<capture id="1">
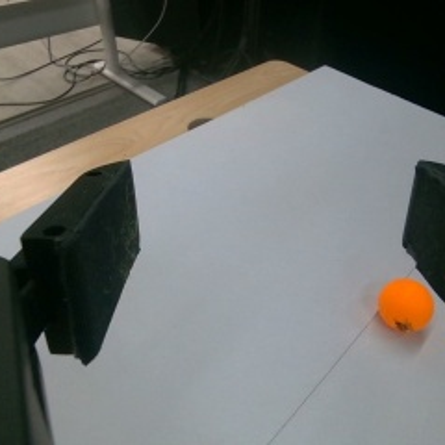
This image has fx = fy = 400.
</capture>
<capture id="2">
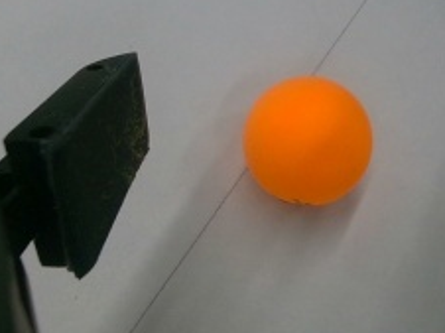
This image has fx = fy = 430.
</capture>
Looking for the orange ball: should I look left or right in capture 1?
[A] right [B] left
A

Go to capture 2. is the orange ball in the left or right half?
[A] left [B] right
B

